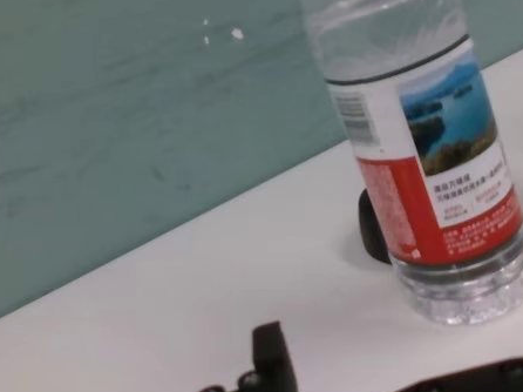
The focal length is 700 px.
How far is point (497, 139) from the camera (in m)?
0.300
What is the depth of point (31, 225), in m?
0.531
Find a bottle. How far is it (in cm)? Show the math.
Location: (391, 42)
Edge pixels: (343, 119), (479, 73)
Span in pixels = √((479 - 343)² + (119 - 73)²) = 144 px
Physical span ≈ 5.8 cm
Depth = focal length × physical span / span in pixels = 700 × 5.8 / 144 = 28.2 cm
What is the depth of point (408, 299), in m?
0.343
